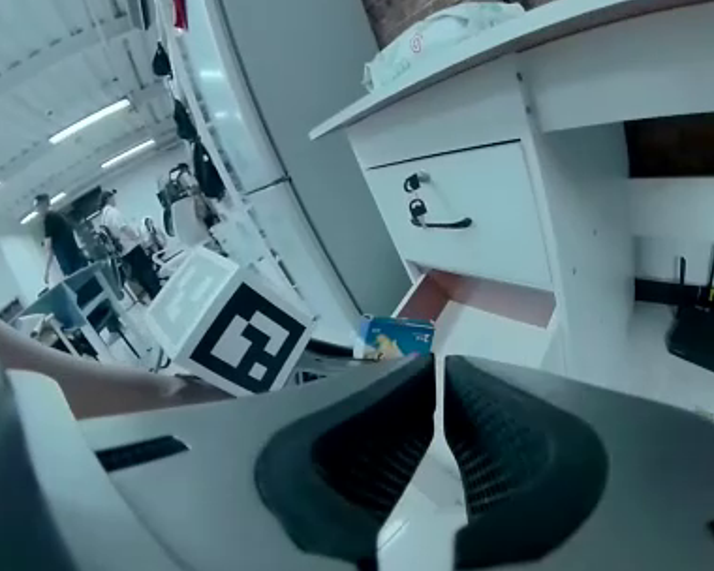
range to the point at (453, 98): 24 centimetres
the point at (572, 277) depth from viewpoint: 29 centimetres
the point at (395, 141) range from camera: 36 centimetres
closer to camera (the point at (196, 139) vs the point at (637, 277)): the point at (637, 277)
